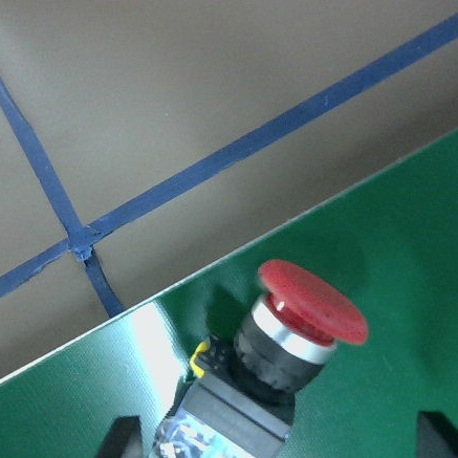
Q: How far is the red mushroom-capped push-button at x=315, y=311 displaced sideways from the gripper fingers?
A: Around 1.1 cm right.
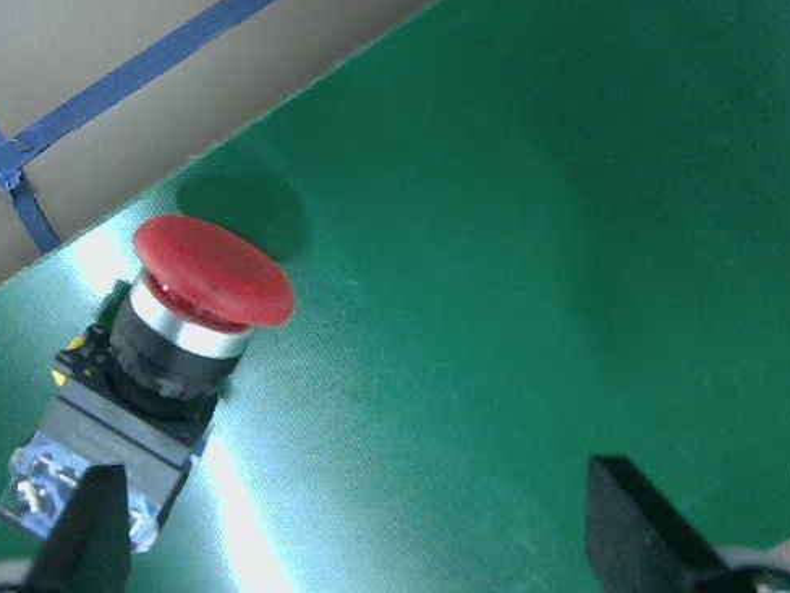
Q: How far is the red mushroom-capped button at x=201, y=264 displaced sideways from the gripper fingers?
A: Around 3.3 cm left.
